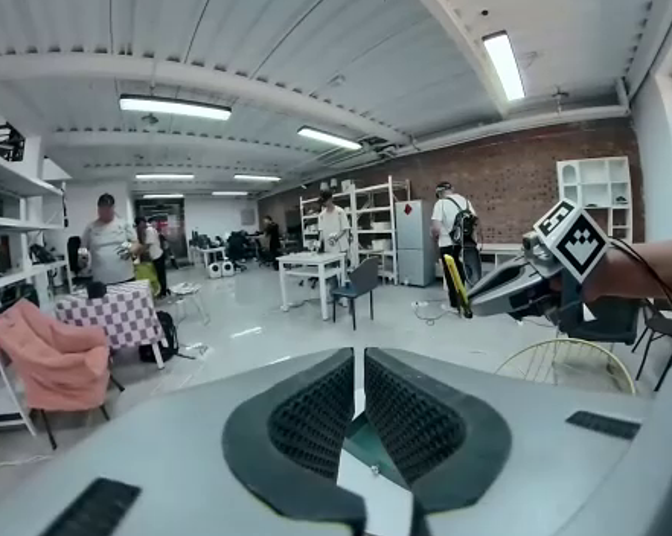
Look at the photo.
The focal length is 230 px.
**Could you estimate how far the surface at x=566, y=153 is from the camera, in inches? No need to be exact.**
Somewhere near 98 in.

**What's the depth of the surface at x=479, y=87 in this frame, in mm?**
Estimated at 2416 mm.

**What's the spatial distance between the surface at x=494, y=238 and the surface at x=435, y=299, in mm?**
Straight line: 1780 mm.

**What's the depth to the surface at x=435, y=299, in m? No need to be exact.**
The depth is 3.76 m.

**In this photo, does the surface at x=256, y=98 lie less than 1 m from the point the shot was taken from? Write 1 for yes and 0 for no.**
0

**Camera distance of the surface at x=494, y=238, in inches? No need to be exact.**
I'd estimate 152 in.

